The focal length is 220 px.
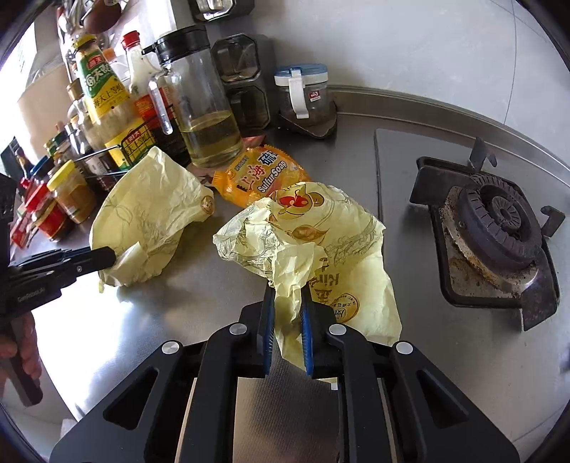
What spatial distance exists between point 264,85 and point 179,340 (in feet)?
1.156

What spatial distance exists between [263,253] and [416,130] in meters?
0.366

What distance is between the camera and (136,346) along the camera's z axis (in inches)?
5.52

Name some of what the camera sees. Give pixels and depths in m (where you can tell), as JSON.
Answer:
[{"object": "glass oil jug", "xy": [203, 107]}, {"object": "orange sulfur soap packet", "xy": [264, 175], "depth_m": 0.195}, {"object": "gas burner", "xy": [499, 221]}, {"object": "small blue-lidded jar", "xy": [303, 93], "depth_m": 0.247}]

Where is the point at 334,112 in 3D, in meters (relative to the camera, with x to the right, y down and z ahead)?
(0.087, -0.214, 0.335)

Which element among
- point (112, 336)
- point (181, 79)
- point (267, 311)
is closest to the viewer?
point (267, 311)

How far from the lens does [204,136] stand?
0.797 feet

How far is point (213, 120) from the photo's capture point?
233 mm

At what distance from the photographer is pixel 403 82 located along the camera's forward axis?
0.285 meters

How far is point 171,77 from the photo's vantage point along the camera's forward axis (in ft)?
0.569

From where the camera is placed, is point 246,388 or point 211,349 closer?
point 211,349

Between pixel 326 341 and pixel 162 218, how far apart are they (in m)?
0.195

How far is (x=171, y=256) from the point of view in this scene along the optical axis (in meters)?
0.196

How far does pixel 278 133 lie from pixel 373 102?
0.188 m

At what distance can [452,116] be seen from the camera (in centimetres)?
27.5

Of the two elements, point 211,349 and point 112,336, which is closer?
point 211,349

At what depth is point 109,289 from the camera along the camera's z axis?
181 millimetres

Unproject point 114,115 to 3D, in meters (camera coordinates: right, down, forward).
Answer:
(-0.213, -0.149, 0.181)
